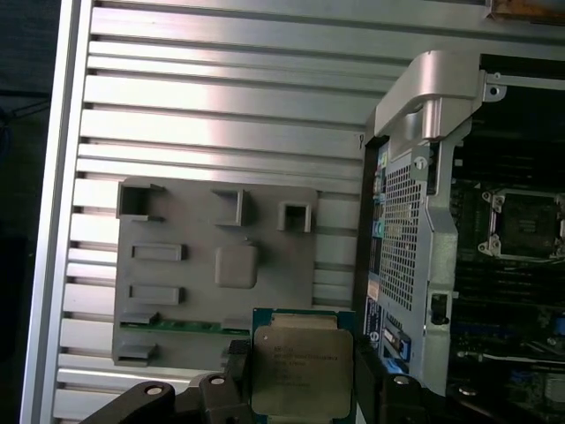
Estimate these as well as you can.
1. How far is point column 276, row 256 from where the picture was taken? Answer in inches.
About 15.3 inches.
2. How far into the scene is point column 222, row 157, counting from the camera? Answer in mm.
About 398 millimeters.
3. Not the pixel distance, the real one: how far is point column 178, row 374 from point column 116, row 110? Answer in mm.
About 309 millimeters.
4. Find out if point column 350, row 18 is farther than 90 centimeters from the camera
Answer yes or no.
No.
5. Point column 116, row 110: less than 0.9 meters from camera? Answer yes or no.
Yes.
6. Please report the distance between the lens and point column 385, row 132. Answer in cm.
About 32.9 centimeters.
